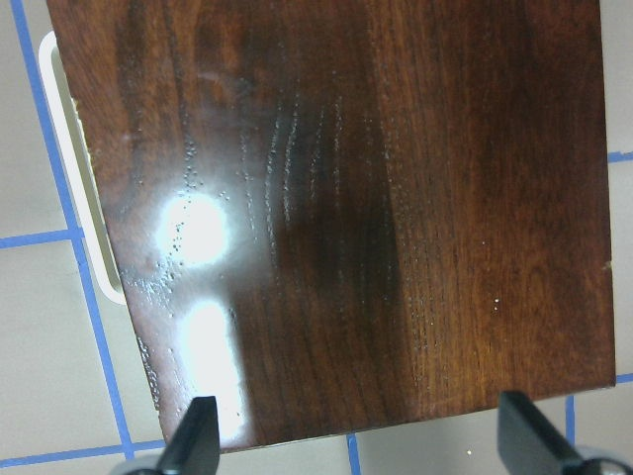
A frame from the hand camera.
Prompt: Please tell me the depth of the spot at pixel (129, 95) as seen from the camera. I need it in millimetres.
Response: 222 mm

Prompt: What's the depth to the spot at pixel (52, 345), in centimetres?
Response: 47.1 cm

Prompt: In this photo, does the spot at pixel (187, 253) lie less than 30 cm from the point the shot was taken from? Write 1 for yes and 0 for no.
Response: 1

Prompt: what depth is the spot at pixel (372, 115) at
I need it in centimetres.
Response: 22.6 cm

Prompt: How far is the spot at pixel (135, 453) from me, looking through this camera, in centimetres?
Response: 49.8 cm

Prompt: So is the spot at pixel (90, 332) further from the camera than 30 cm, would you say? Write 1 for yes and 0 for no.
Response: 1

